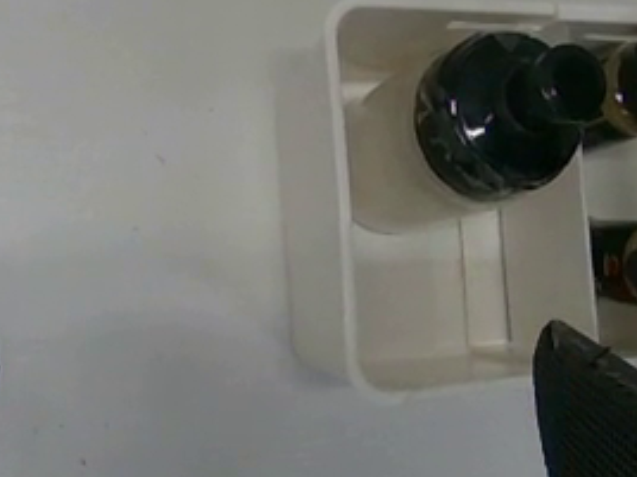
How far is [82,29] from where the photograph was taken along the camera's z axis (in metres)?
0.380

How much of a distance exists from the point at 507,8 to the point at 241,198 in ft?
0.440

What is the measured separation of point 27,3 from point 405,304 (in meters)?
0.206

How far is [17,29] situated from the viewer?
370mm

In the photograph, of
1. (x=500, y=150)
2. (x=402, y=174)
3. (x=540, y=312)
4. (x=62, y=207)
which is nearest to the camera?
(x=500, y=150)

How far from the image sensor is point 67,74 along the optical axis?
376mm

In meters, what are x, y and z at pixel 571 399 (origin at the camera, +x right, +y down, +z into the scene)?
(0.034, 0.022, 0.126)

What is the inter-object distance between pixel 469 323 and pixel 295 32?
0.504 feet

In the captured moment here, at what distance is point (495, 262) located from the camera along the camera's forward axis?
437 millimetres

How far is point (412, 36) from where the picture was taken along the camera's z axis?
365mm

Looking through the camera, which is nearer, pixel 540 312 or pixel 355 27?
pixel 355 27

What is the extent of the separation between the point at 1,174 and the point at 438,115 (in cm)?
17.3

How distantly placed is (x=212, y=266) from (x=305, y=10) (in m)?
0.123

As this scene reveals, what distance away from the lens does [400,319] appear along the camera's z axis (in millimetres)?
419

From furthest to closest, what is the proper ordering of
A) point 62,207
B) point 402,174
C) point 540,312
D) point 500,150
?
1. point 540,312
2. point 62,207
3. point 402,174
4. point 500,150

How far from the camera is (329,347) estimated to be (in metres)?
0.339

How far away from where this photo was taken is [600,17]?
361mm

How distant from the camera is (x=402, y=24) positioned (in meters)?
0.351

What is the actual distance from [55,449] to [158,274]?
0.262 feet

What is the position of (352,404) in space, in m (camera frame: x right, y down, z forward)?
(0.015, 0.073, 0.410)

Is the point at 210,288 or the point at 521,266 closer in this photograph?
the point at 210,288

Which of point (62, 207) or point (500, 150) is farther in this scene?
point (62, 207)

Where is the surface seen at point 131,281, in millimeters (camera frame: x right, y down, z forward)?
(-76, 17, 379)
